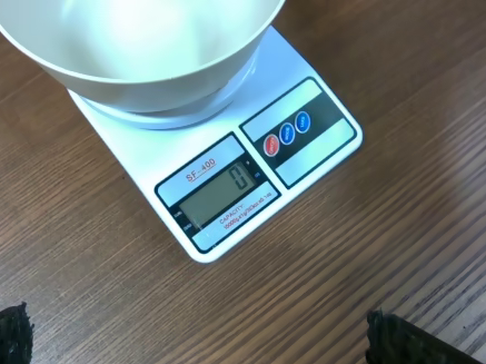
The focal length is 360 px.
end effector approach distance the scale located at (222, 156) (mm): 164
the display observed depth (mm): 244
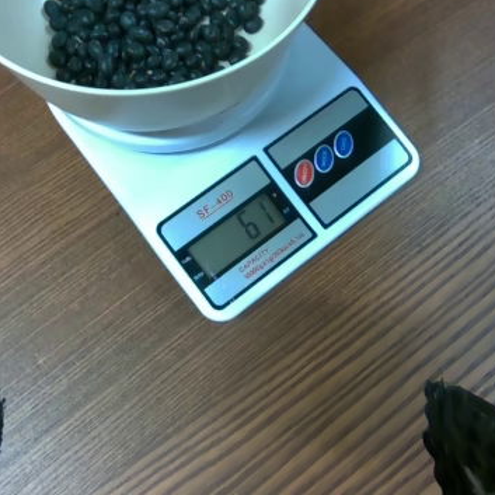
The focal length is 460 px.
end effector approach distance the bowl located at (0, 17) (mm): 169
the scale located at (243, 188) observed depth (mm): 245
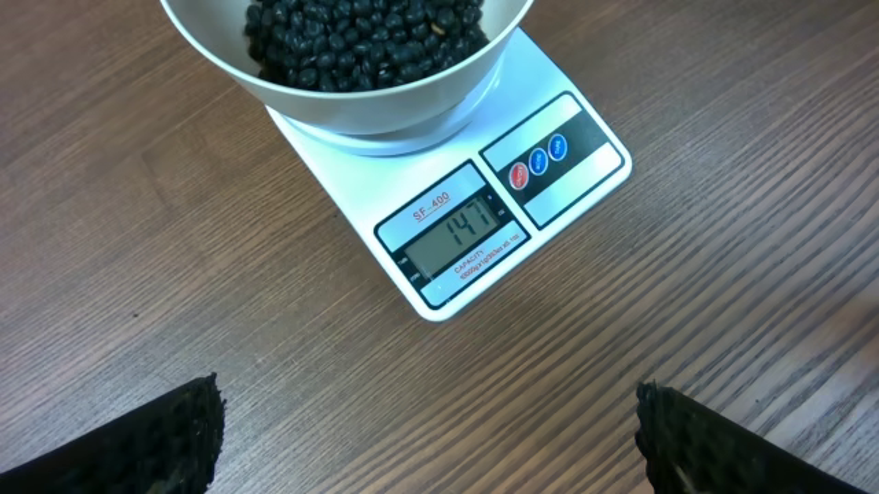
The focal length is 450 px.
end effector approach distance the bowl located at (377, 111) (mm): 116
the display located at (469, 225) observed depth (mm): 242
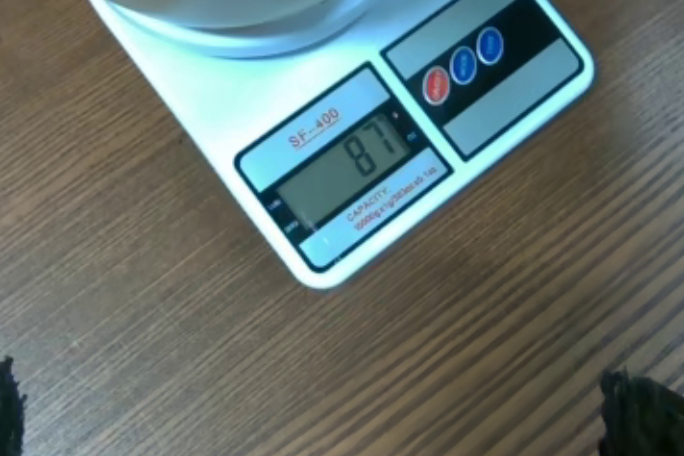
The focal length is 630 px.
end effector approach distance the blue button located at (488, 39) (mm): 183
the scale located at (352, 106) observed depth (mm): 245
